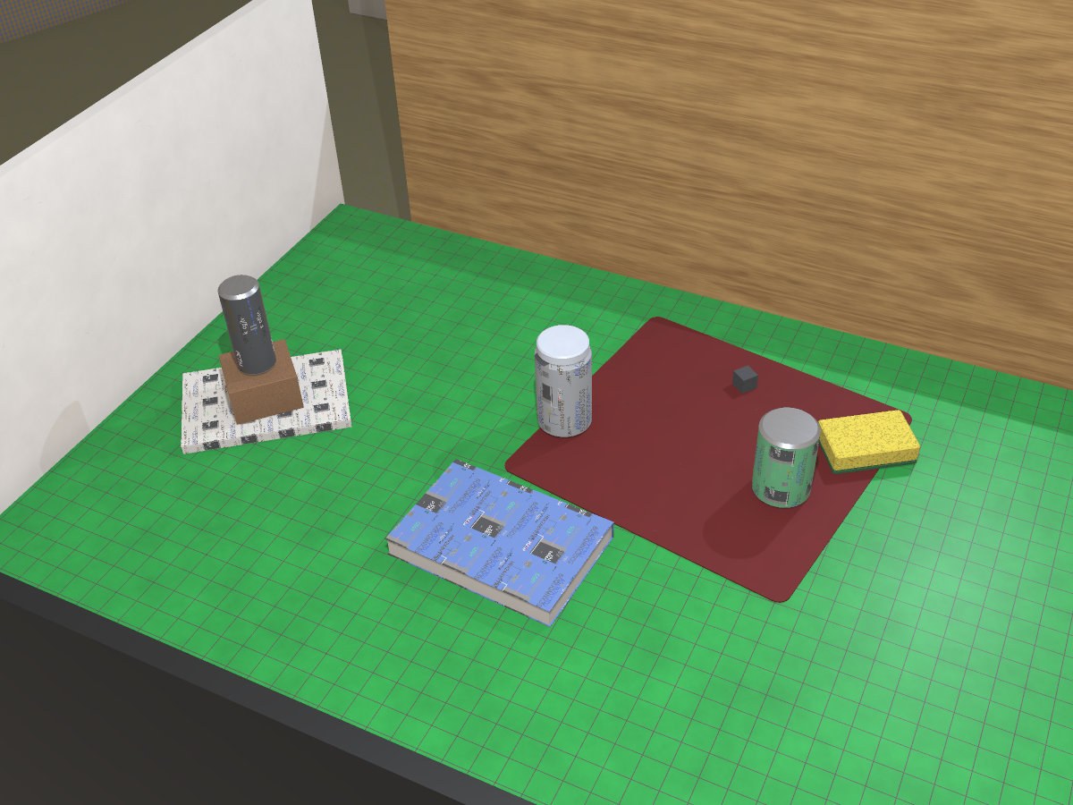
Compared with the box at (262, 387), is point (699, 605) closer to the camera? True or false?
true
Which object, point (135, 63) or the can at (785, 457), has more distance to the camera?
point (135, 63)
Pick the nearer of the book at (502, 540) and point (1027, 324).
the book at (502, 540)
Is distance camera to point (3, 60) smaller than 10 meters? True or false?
true
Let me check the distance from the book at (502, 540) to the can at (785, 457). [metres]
0.36 meters
